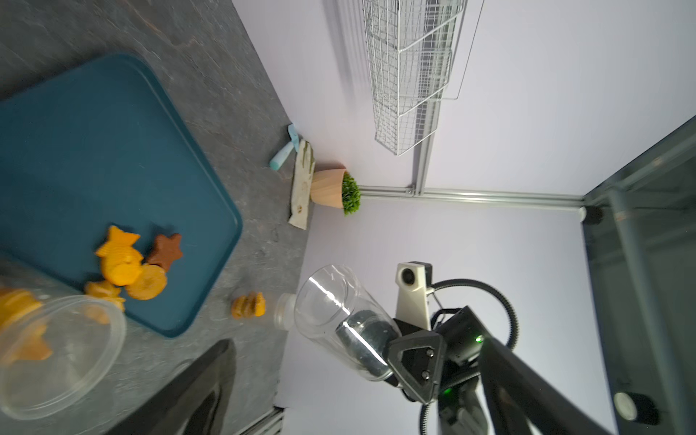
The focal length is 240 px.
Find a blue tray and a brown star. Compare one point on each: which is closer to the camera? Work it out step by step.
Blue tray: at (102, 159), depth ≈ 26.1 cm
Brown star: at (165, 254), depth ≈ 31.9 cm
Depths: 26.1 < 31.9
Closer to the camera: blue tray
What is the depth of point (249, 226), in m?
0.53
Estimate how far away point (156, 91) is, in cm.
30.9
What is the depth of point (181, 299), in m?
0.37
